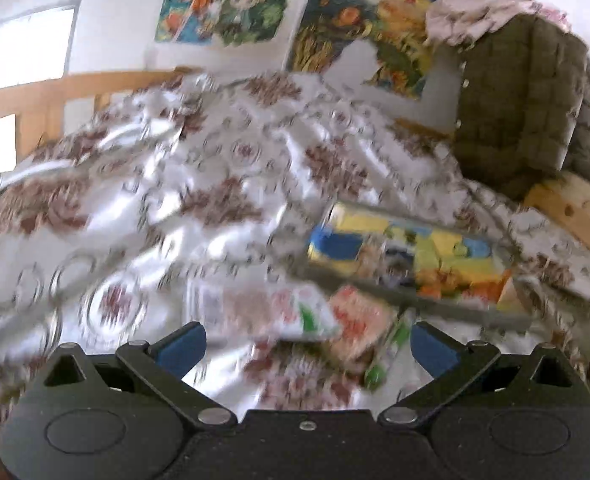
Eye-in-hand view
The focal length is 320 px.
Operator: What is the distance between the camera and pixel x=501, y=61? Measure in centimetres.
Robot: approx. 68 centimetres
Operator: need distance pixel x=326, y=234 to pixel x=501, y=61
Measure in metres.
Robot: approx. 0.78 metres
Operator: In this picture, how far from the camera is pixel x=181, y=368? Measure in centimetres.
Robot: approx. 11 centimetres
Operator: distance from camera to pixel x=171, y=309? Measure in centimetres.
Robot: approx. 29 centimetres
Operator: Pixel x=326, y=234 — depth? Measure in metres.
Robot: approx. 0.52 metres
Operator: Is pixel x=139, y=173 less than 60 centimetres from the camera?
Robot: yes
